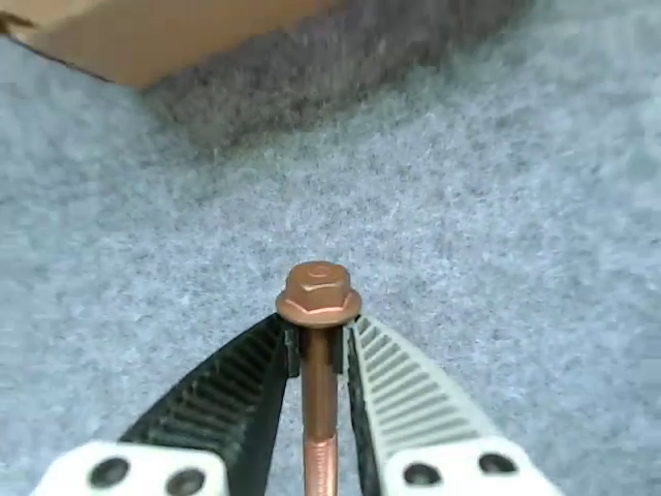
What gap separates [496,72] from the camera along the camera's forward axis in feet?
0.481

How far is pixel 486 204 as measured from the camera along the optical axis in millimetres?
157

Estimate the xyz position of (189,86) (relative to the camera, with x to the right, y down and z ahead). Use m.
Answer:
(-0.043, -0.051, 0.154)

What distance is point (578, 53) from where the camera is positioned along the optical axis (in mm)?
145

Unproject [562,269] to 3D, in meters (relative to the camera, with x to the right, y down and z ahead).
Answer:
(0.081, 0.009, 0.159)

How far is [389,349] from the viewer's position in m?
0.101

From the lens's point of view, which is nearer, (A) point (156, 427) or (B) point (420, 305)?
(A) point (156, 427)

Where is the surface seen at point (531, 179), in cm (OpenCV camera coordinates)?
(6.8, -2.1, 15.4)

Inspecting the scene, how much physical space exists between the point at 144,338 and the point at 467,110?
0.137m

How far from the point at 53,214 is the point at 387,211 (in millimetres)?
116

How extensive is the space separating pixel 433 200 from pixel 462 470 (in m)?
0.102

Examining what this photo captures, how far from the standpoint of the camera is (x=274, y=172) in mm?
158

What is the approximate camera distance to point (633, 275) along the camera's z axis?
0.160m

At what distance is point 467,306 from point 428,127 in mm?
63

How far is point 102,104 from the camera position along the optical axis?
0.156 meters

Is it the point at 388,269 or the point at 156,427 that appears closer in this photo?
the point at 156,427

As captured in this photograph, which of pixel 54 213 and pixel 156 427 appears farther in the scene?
pixel 54 213

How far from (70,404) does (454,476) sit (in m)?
0.158

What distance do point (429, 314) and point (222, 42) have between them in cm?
11.2

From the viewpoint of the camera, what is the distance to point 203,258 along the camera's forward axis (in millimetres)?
165

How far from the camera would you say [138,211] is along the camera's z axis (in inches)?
6.40
